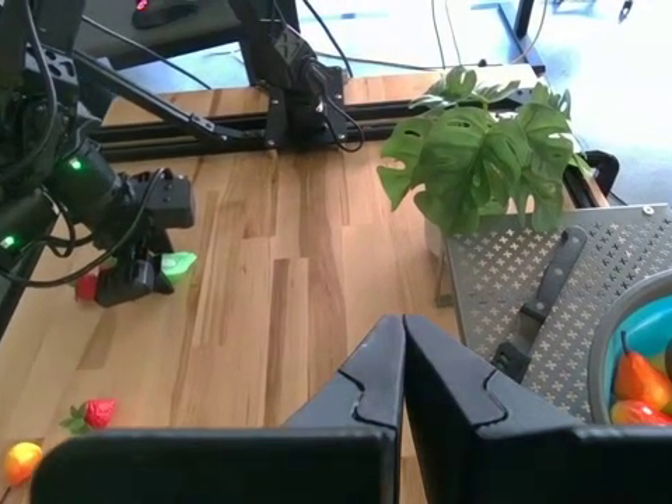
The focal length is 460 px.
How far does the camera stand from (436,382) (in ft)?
0.240

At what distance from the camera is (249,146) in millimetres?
716

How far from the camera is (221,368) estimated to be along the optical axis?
1.626 feet

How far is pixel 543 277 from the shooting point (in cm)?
36.3

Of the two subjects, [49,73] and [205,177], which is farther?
[205,177]

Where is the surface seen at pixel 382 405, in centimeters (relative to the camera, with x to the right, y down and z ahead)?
(0.7, 2.1, 6.3)

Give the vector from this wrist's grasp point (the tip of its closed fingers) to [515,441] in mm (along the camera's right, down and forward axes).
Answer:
(2, 2, -60)

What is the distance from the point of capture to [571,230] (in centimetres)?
38.6

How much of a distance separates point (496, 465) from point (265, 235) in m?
0.571

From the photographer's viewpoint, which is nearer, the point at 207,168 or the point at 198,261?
the point at 198,261

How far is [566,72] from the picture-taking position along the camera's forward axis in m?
2.250

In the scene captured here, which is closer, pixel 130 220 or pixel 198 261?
pixel 130 220

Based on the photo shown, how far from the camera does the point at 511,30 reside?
2505 mm

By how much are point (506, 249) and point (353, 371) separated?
1.144ft

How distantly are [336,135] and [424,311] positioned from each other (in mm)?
319

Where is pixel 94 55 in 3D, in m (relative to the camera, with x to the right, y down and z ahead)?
(-0.424, -0.346, 0.817)

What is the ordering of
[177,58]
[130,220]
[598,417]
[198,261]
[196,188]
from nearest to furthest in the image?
[598,417] < [130,220] < [198,261] < [196,188] < [177,58]

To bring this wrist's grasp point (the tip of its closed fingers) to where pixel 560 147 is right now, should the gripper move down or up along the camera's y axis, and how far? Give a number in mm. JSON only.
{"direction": "up", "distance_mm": 107}

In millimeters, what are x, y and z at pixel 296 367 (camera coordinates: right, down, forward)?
(-42, 123, 488)

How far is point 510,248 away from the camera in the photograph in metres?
0.390

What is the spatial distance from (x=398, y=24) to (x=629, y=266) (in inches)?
105.47

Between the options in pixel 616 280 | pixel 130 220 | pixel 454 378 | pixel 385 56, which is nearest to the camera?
pixel 454 378

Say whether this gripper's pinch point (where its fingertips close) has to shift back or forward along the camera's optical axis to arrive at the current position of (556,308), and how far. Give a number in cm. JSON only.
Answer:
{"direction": "forward", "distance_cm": 23.9}

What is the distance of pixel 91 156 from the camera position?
434 millimetres

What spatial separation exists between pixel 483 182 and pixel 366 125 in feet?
1.264

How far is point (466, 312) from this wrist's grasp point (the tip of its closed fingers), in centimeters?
26.6

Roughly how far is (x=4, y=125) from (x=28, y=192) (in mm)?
57
